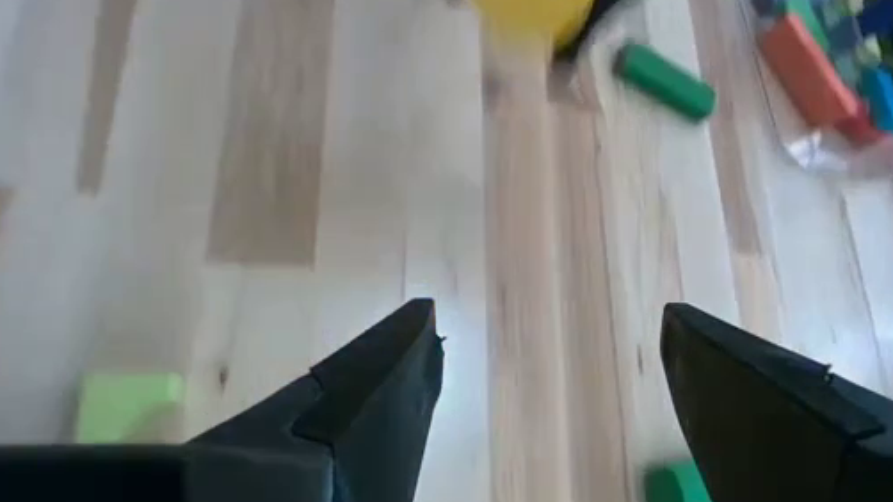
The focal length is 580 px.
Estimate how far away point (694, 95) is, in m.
0.392
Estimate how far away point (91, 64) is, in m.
0.254
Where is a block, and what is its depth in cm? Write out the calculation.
Location: (826, 104)
Edge pixels: (770, 28), (840, 120)
Size in the image = √((840 − 770)² + (120 − 28)²) = 116 px
True size ≈ 8.9 cm
Depth = focal length × true size / size in the image = 580 × 8.9 / 116 = 44.5 cm
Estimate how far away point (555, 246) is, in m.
0.326
